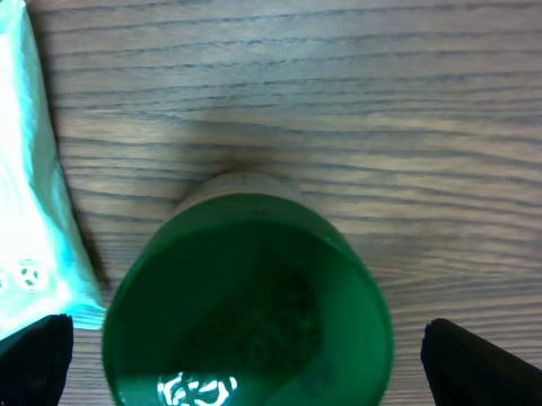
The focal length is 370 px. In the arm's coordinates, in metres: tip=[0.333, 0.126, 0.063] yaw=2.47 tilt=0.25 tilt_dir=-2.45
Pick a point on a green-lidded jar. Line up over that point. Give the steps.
Green-lidded jar: at (236, 277)
Where the gripper would land: (248, 336)
Error right in the image ≈ -0.003 m
Error up in the image ≈ 0.022 m
Image right, in the arm's axes = (cos(yaw), sin(yaw)) = (cos(2.47), sin(2.47)) = (-0.783, 0.622)
Image up, in the arm's axes = (-sin(yaw), cos(yaw)) = (-0.622, -0.783)
Move = error right * image right + error up * image up = -0.003 * (-0.783, 0.622) + 0.022 * (-0.622, -0.783) = (-0.011, -0.019) m
Goal = tip + move = (0.333, 0.126) + (-0.011, -0.019) = (0.322, 0.107) m
Length of the move = sqrt((-0.011)^2 + (-0.019)^2) = 0.022 m
Lined up already (within 0.02 m)? 0.022 >= 0.02, so no
